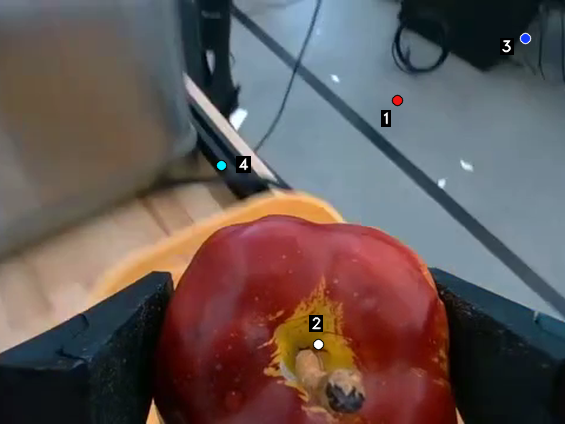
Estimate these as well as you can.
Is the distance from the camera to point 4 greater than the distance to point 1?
no
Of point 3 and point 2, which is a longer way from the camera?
point 3
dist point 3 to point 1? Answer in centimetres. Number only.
111.4
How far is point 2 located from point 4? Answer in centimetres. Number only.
25.5
